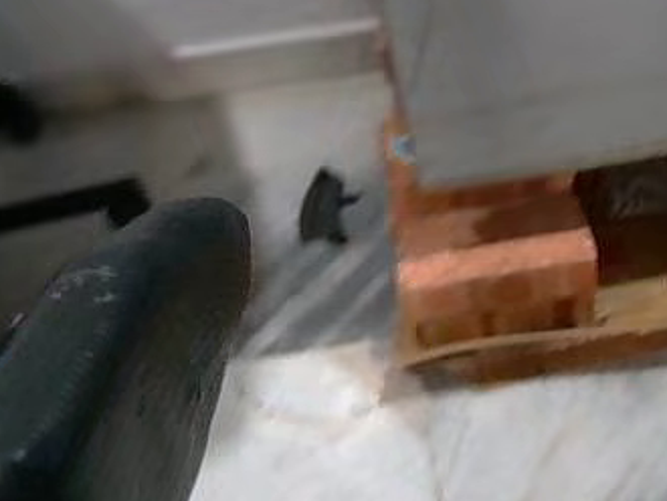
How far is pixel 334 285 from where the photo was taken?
101.7 cm

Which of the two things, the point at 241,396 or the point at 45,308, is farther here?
the point at 241,396

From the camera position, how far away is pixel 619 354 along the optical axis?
2.812 ft

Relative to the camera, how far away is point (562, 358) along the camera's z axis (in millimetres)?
868

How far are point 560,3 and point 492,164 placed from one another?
18.4cm

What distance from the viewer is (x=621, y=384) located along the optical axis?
844mm

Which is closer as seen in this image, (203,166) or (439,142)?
(439,142)

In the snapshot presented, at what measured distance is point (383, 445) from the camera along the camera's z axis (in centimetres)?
87.8

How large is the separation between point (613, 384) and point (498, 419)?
12.8cm

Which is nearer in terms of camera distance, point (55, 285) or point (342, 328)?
point (55, 285)

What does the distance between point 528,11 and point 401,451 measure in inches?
18.79

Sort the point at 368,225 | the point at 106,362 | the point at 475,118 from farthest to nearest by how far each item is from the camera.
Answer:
the point at 368,225 > the point at 475,118 > the point at 106,362

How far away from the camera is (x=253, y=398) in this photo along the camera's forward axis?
3.121 feet

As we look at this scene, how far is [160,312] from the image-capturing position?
0.075 m

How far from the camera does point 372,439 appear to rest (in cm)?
88.5

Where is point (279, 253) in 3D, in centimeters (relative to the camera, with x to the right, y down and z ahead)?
(-6.6, 0.3, 106.9)

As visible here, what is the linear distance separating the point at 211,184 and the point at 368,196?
0.762ft

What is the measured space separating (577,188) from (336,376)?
355 millimetres

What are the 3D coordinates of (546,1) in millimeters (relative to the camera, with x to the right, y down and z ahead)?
(164, -193, 607)

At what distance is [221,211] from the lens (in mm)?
101

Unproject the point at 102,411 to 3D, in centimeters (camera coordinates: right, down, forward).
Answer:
(-1.7, 1.2, 6.6)

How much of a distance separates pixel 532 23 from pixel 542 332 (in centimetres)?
38.7

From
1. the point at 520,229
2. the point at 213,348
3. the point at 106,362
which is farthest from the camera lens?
the point at 520,229
